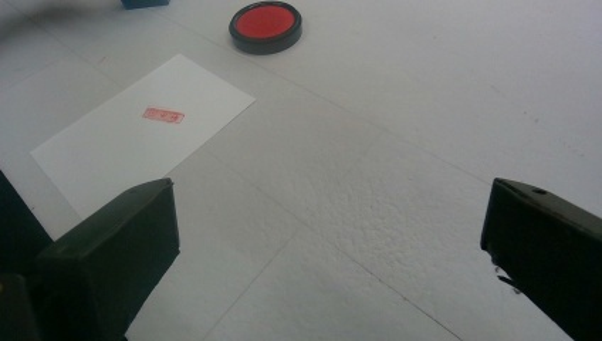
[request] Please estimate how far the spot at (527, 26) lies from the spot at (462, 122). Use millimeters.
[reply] Best guess: 140 millimeters.
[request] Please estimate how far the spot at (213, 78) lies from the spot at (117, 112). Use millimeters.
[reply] Best guess: 84 millimeters.
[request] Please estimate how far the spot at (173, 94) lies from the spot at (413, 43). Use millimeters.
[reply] Best guess: 214 millimeters.
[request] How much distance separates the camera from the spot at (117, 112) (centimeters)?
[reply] Around 25.4 centimeters.
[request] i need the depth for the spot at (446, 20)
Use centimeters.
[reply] It's roughly 28.8 centimeters from the lens.
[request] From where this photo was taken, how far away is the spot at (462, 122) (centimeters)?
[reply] The camera is 22.1 centimeters from the spot at (462, 122).
